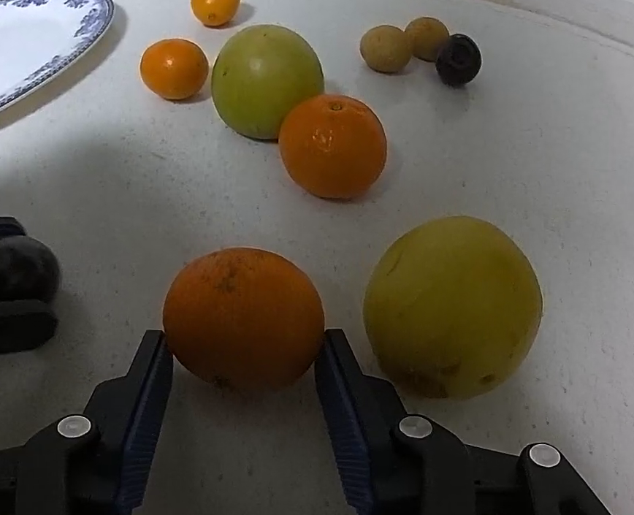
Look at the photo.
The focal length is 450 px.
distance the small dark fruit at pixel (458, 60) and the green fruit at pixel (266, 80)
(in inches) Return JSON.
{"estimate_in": 4.5}
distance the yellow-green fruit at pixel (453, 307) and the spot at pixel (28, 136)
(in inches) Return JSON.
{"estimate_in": 8.0}
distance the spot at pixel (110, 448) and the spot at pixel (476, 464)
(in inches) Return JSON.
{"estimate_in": 2.7}
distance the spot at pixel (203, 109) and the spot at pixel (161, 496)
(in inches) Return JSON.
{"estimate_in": 6.6}
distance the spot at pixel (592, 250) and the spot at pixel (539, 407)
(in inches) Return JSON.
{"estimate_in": 3.1}
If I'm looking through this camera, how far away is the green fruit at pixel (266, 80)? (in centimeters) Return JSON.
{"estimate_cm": 16.2}
